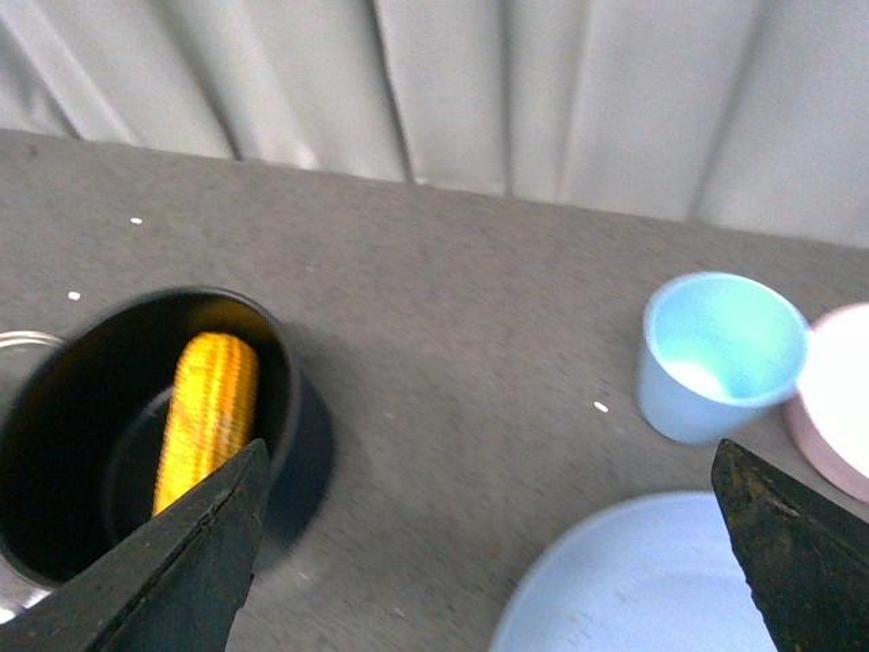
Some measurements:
the corn located at 209,421 left-right relation to gripper: left
